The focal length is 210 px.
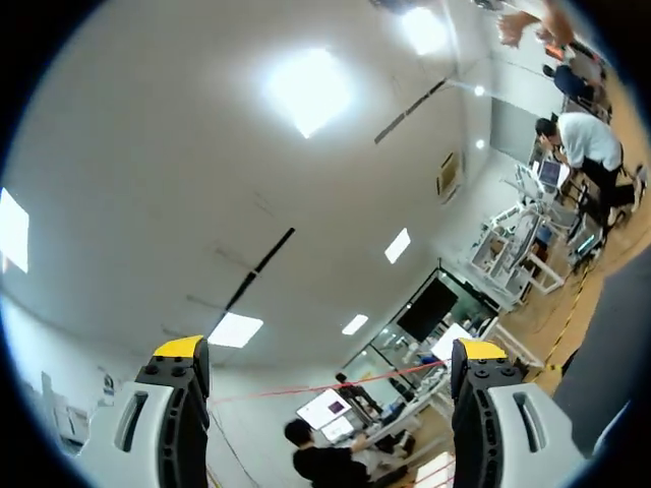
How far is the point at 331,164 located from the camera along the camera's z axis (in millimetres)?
1934

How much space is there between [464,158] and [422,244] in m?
2.105

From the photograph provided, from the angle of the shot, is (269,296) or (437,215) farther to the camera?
(437,215)

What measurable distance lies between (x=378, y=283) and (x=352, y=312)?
77.9cm

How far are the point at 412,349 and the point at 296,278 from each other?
191.5 cm

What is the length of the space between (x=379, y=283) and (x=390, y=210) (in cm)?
165.2

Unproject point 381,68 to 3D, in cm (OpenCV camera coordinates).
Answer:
(51.0, -179.2, 153.0)

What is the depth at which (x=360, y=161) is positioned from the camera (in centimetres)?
211.8

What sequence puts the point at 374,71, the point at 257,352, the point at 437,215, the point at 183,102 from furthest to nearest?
the point at 437,215, the point at 257,352, the point at 374,71, the point at 183,102

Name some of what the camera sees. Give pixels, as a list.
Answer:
- thin red tape (330, 386)

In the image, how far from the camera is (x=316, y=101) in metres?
1.410

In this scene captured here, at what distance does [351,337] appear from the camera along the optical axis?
4.919 meters

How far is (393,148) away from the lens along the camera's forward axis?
229.2 cm

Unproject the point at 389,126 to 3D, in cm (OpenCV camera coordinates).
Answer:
(64.9, -135.8, 205.2)

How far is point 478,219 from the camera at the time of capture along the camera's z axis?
400.5 centimetres

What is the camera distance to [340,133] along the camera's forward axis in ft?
5.855

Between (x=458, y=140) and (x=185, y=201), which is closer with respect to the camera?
(x=185, y=201)

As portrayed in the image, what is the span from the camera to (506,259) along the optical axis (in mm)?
3239
